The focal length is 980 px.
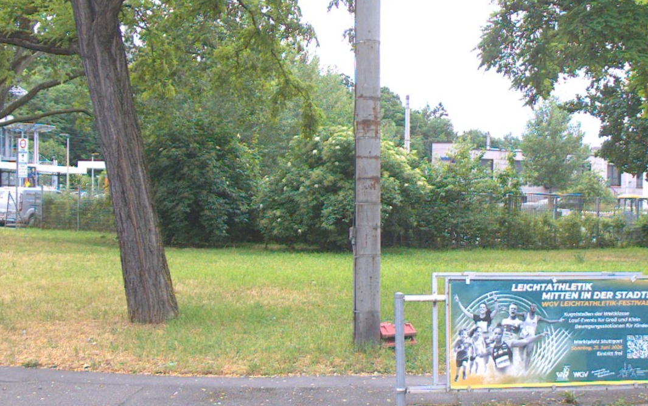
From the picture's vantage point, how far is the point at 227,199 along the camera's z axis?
32.5 metres

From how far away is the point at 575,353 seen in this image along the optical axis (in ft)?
27.2

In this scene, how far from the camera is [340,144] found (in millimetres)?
28983

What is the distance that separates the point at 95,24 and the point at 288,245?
20.4 m

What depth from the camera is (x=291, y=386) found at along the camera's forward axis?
945 cm

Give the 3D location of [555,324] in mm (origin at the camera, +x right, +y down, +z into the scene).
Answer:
(1973, 986, 8276)

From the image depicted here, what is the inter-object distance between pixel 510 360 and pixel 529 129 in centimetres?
7094

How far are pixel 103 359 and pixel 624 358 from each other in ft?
17.7

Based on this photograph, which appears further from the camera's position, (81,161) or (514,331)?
(81,161)

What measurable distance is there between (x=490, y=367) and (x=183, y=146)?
2562cm

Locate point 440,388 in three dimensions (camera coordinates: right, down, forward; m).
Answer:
(0.98, 1.48, 8.17)

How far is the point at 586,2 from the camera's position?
13833mm

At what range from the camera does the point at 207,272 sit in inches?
807

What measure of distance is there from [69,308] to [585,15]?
826 cm

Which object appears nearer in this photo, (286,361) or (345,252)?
(286,361)

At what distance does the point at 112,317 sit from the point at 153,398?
4.55 metres

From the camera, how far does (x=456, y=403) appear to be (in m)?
8.59

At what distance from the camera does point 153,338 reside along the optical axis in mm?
11689

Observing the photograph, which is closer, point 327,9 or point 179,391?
point 179,391

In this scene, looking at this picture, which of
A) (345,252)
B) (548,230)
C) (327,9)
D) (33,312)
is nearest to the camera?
(33,312)

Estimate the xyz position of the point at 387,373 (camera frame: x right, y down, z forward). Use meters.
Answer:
(0.64, 1.65, 9.94)

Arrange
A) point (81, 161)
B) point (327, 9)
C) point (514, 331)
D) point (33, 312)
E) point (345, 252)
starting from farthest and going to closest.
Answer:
point (81, 161) > point (345, 252) > point (327, 9) > point (33, 312) > point (514, 331)

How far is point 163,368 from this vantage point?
10133mm
